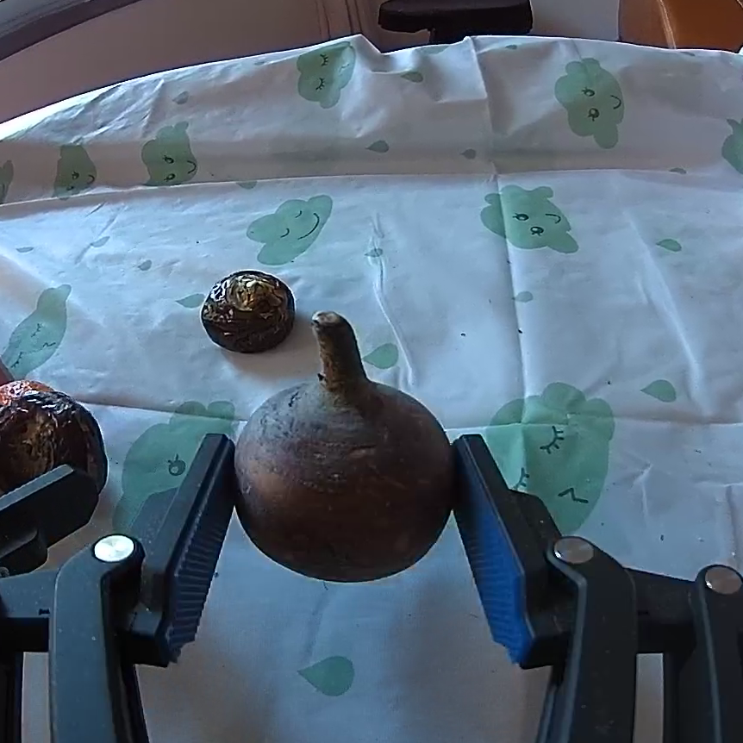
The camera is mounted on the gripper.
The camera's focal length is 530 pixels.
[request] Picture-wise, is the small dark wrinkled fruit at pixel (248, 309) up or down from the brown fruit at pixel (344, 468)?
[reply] up
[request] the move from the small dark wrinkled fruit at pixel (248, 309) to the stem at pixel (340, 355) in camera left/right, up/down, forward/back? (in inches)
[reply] 1.4 inches right, 0.4 inches down, 4.0 inches back
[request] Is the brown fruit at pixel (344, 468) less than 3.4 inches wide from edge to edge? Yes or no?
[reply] yes
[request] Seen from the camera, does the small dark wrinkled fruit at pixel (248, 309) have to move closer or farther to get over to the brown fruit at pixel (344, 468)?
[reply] closer
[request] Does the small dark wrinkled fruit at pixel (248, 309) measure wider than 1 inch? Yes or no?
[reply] yes
